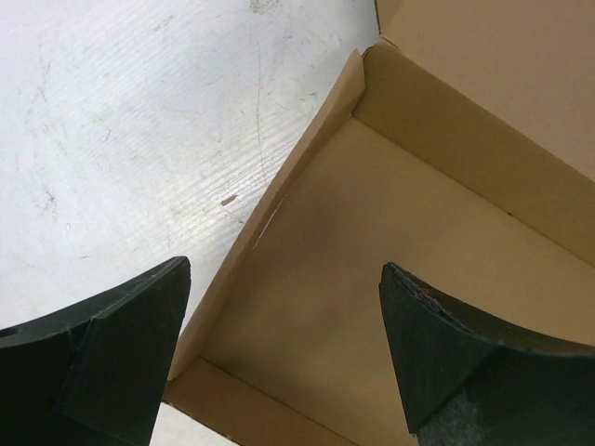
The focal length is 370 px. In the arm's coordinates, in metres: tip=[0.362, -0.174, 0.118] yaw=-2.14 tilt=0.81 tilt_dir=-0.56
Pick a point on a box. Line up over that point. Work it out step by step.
Box: pixel (405, 174)
Going straight down, the gripper lands at: (291, 242)
Error right in the image ≈ 0.074 m
Error up in the image ≈ 0.045 m
Image right, in the arm's axes = (cos(yaw), sin(yaw)) = (cos(-2.14), sin(-2.14)) = (-0.539, -0.842)
Image up, in the arm's axes = (-sin(yaw), cos(yaw)) = (0.842, -0.539)
Move = error right × image right + error up × image up = 0.074 × (-0.539, -0.842) + 0.045 × (0.842, -0.539) = (-0.002, -0.087) m
Goal = tip + move = (0.362, -0.174) + (-0.002, -0.087) = (0.360, -0.261) m
Length of the move = √((-0.002)² + (-0.087)²) = 0.087 m
Lined up before the move (within 0.02 m)? 0.087 ≥ 0.02, so no
